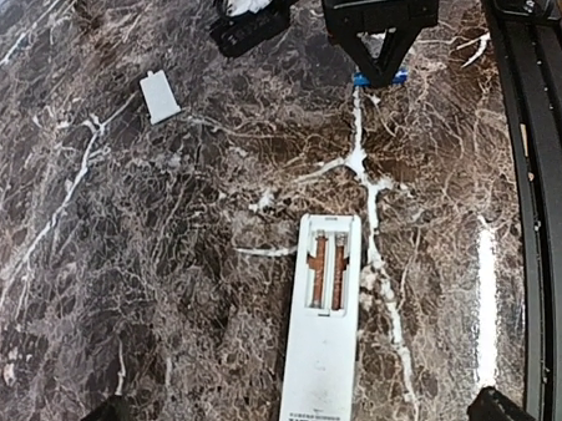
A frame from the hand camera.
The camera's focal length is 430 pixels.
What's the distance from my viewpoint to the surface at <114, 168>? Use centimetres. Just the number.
32.0
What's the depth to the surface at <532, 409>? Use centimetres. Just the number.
19.1
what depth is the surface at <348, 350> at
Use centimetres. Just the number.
20.8
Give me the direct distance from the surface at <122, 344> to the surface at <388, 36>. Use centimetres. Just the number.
27.0
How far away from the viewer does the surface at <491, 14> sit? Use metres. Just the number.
0.343
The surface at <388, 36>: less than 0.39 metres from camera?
Yes.
